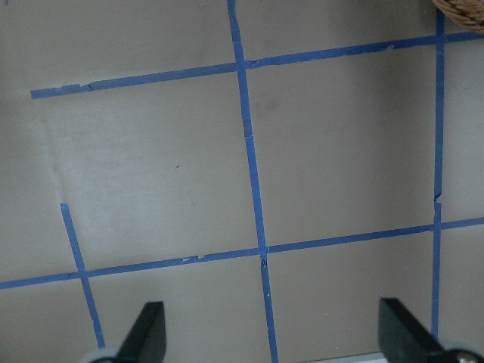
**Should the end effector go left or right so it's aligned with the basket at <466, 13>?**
I'd say right.

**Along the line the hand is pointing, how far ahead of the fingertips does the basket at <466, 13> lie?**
The basket at <466, 13> is 20.0cm ahead.

